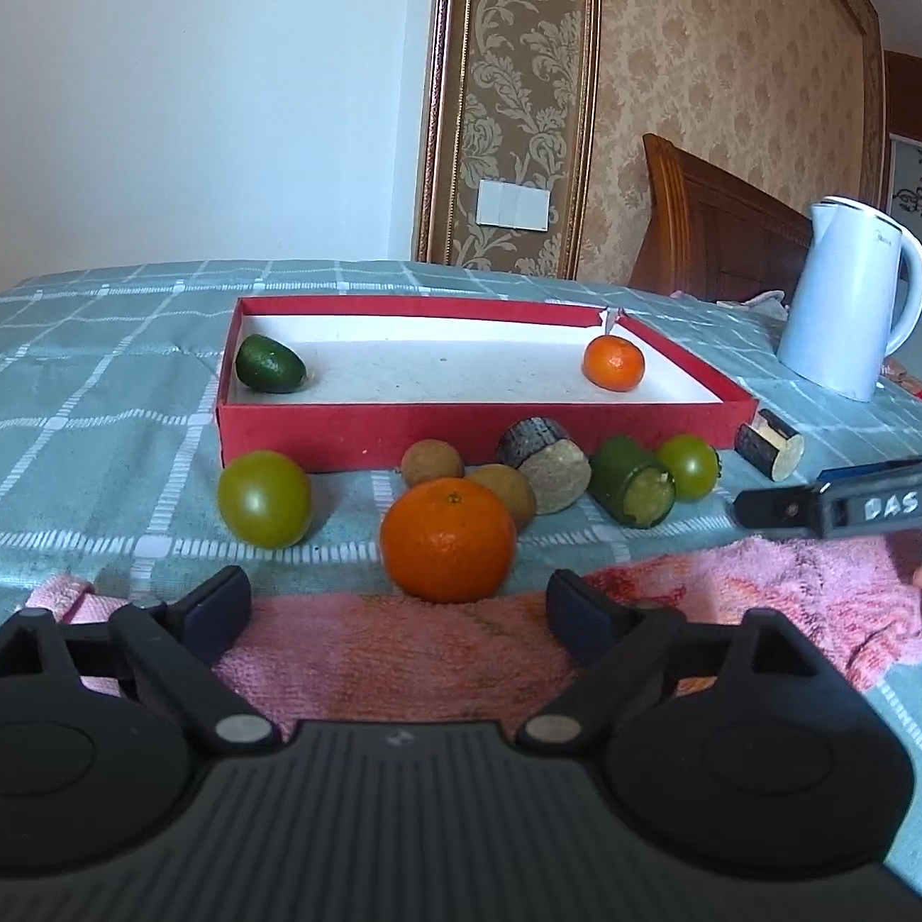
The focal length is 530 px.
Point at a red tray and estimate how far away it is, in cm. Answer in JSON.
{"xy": [471, 428], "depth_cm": 23.1}
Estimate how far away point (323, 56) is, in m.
0.75
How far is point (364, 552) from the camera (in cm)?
19.0
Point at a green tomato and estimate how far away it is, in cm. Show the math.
Location: (265, 499)
Opposite edges: (264, 450), (264, 550)
Apparent size = 550 − 450 = 100 px
Real size ≈ 3.4 cm
Depth = focal length × real size / apparent size = 530 × 3.4 / 100 = 18.0 cm
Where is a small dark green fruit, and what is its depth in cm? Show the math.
Location: (270, 364)
Opposite edges: (257, 392), (283, 344)
Apparent size = √((283 − 257)² + (392 − 344)²) = 55 px
Real size ≈ 3.1 cm
Depth = focal length × real size / apparent size = 530 × 3.1 / 55 = 29.9 cm
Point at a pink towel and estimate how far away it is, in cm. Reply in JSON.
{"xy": [414, 660], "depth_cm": 12.6}
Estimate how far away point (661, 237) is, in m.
1.09
